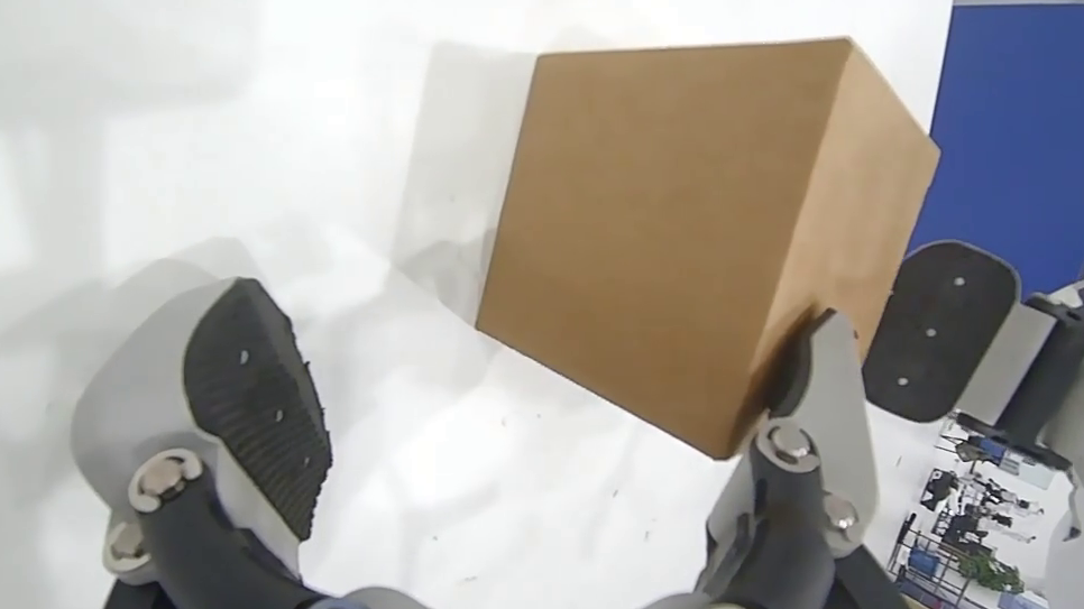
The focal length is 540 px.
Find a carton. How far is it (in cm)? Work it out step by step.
Position in the image: (690, 232)
Edges: (627, 409), (762, 44)
Apparent span = sqrt((762 - 627)^2 + (409 - 44)^2) = 389 px
Actual span ≈ 8.2 cm
Distance = focal length * actual span / apparent span = 540 * 8.2 / 389 = 11.4 cm
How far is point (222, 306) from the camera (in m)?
0.094
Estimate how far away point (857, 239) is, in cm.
12.6
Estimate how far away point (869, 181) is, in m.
0.120
